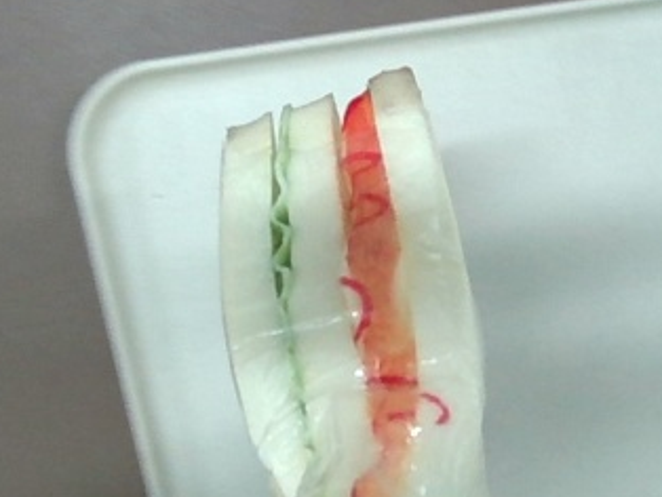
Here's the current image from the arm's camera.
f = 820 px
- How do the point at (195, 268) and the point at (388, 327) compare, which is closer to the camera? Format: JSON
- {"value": "point at (388, 327)"}
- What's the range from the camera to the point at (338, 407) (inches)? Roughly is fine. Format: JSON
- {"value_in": 6}
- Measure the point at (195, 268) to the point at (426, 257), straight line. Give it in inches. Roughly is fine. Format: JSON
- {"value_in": 7}
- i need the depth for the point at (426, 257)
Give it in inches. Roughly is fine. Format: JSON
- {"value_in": 6}
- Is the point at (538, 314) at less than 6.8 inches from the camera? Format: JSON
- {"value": false}
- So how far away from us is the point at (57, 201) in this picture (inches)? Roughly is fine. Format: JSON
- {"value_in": 13}
